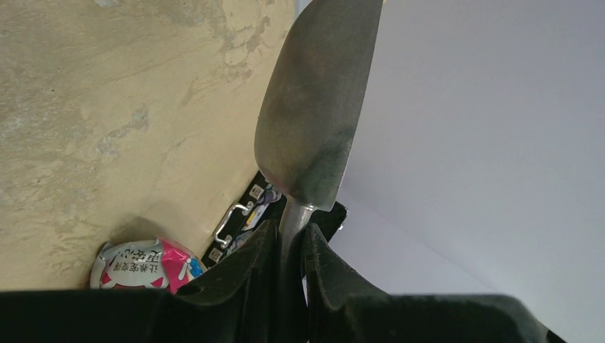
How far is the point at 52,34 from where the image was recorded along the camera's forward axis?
0.181m

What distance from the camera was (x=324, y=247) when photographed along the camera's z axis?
0.106 m

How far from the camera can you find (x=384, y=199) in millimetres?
894

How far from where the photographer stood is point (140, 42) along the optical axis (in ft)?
0.773

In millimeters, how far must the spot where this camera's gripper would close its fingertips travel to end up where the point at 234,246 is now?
669

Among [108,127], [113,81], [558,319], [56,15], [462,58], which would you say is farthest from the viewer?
[558,319]

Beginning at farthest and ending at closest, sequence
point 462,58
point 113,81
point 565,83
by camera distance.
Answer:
point 462,58 > point 565,83 > point 113,81

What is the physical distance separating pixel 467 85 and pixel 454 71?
0.027 m

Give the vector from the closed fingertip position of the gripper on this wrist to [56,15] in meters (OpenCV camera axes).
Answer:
(-0.138, -0.117, 0.029)

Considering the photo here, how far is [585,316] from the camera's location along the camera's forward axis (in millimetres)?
778

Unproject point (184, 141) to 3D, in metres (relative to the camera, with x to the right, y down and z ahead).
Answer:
(-0.149, -0.040, 0.372)

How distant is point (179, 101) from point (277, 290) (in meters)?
0.272

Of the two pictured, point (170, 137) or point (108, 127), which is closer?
point (108, 127)

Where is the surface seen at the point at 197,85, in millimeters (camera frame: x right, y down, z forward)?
(-119, -96, 329)

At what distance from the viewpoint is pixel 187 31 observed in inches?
10.64

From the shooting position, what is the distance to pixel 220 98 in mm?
387

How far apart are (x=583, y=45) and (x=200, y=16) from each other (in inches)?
13.96

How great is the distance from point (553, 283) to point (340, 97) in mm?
897

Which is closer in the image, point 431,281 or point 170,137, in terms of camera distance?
point 170,137

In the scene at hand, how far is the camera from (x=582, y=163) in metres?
0.395

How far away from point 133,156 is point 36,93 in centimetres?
11.8

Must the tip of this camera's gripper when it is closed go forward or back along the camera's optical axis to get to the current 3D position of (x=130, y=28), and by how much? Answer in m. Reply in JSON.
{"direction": "forward", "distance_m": 0.073}

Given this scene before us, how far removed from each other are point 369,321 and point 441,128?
0.515 meters

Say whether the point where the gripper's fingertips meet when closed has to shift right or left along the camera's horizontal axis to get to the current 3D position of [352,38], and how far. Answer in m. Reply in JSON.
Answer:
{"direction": "right", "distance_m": 0.025}

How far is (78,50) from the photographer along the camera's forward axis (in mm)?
199

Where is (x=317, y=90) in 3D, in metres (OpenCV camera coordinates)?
(0.004, -0.031, 0.115)

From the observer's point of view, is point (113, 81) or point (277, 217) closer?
point (113, 81)
